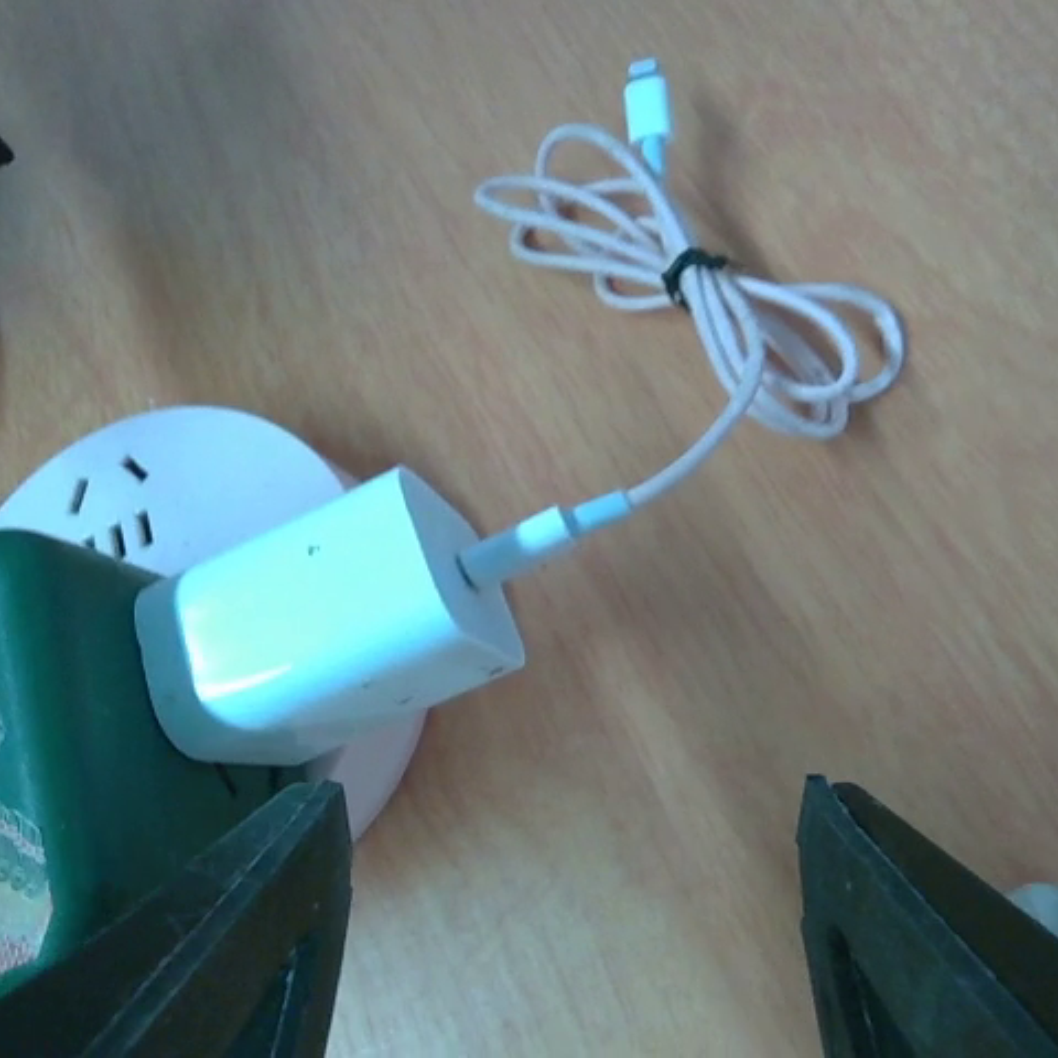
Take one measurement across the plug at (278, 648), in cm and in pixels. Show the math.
True span ~ 4.4 cm
Endpoints: (154, 705), (459, 567)
Apparent span = sqrt((459 - 154)**2 + (705 - 567)**2) = 335 px
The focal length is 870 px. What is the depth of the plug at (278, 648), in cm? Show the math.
Distance from the camera = focal length * true span / apparent span = 870 * 4.4 / 335 = 11.4 cm
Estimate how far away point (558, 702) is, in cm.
17.3
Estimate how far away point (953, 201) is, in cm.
18.7
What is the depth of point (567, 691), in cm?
17.4
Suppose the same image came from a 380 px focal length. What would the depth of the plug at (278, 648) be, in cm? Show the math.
Distance from the camera = focal length * true span / apparent span = 380 * 4.4 / 335 = 5.0 cm
